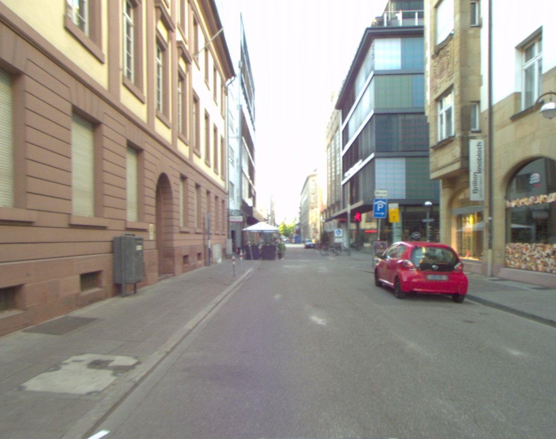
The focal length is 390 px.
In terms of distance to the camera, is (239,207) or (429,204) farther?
(239,207)

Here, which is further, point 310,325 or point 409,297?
point 409,297

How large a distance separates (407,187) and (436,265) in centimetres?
2049

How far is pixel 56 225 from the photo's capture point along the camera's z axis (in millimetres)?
6851

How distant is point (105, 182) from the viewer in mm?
8881

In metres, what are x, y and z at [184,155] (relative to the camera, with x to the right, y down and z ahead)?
(-3.96, -2.64, 16.49)

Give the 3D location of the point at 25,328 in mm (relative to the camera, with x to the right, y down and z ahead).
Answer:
(-3983, 1709, 5857)

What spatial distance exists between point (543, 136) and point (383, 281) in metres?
5.88

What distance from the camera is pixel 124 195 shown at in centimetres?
997

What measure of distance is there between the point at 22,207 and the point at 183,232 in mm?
9525

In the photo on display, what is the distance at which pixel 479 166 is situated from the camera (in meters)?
14.1

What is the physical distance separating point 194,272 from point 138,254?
8.11 m

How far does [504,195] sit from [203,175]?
13081 millimetres

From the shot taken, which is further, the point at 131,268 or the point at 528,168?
the point at 528,168

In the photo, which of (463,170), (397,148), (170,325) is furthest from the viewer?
(397,148)

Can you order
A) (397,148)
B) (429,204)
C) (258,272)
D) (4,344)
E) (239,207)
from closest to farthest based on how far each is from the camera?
(4,344)
(258,272)
(429,204)
(397,148)
(239,207)

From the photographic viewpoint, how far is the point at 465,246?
55.2 feet

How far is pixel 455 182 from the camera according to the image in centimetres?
1659

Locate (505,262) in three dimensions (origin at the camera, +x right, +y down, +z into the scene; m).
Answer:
(7.51, 1.45, 13.17)

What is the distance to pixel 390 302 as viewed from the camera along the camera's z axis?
981 cm

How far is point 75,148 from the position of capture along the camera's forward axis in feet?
26.8

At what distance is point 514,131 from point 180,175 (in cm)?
1167

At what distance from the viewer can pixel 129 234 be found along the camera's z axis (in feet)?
33.4
